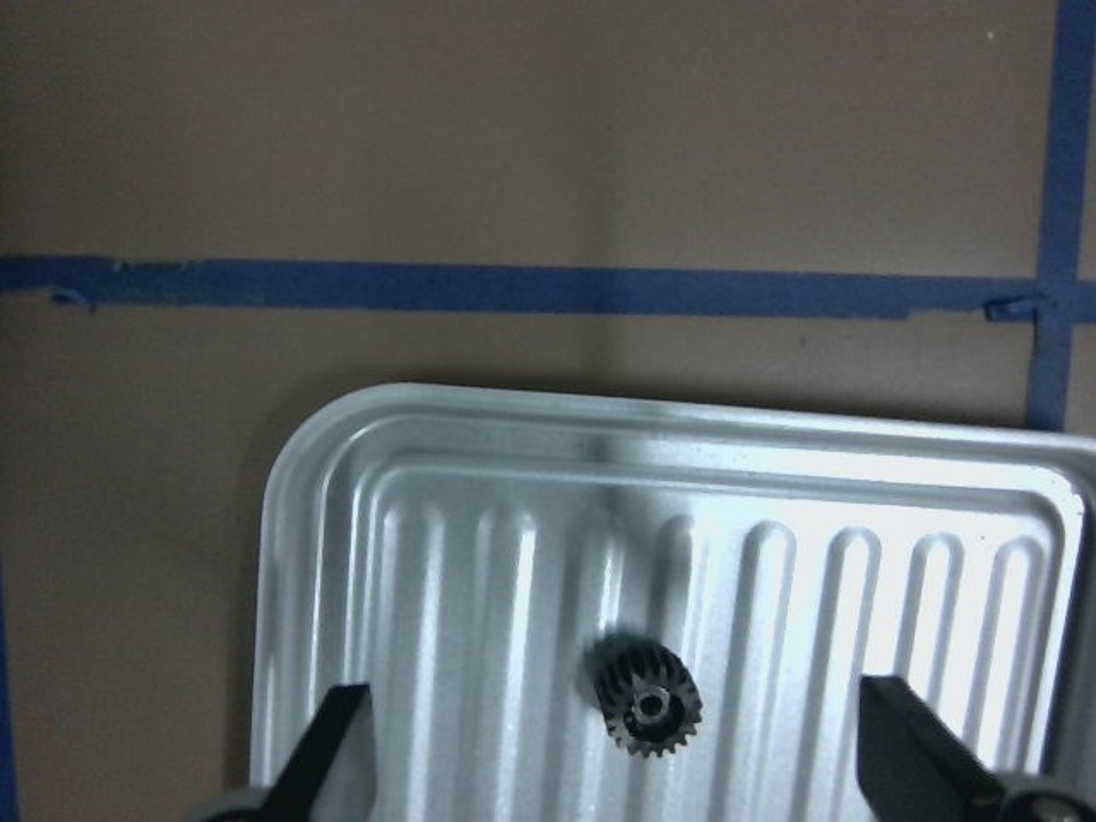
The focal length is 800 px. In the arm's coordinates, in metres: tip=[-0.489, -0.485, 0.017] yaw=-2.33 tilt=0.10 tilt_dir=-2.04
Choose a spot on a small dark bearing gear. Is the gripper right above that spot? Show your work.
Small dark bearing gear: pixel (651, 702)
Where the gripper would land: (599, 669)
Error right in the picture: about 0.011 m
Error up in the picture: about -0.007 m
Picture right, in the arm's axes = (cos(yaw), sin(yaw)) = (cos(-2.33), sin(-2.33)) = (-0.688, -0.725)
Picture up, in the arm's axes = (-sin(yaw), cos(yaw)) = (0.725, -0.688)
Move = error right * picture right + error up * picture up = 0.011 * (-0.688, -0.725) + (-0.007) * (0.725, -0.688) = (-0.013, -0.003) m
New position = tip + move = (-0.489, -0.485) + (-0.013, -0.003) = (-0.502, -0.488) m
Distance to move = sqrt((-0.013)^2 + (-0.003)^2) = 0.013 m
Lined up (within 0.02 m)? 0.013 < 0.02, so yes
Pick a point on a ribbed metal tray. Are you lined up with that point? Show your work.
Ribbed metal tray: pixel (857, 497)
Where the gripper would land: (599, 669)
Error right in the picture: about 0.058 m
Error up in the picture: about 0.036 m
Picture right, in the arm's axes = (cos(yaw), sin(yaw)) = (cos(-2.33), sin(-2.33)) = (-0.688, -0.725)
Picture up, in the arm's axes = (-sin(yaw), cos(yaw)) = (0.725, -0.688)
Move = error right * picture right + error up * picture up = 0.058 * (-0.688, -0.725) + 0.036 * (0.725, -0.688) = (-0.014, -0.067) m
New position = tip + move = (-0.489, -0.485) + (-0.014, -0.067) = (-0.503, -0.552) m
Distance to move = sqrt((-0.014)^2 + (-0.067)^2) = 0.068 m
Lined up (within 0.02 m)? 0.068 >= 0.02, so no
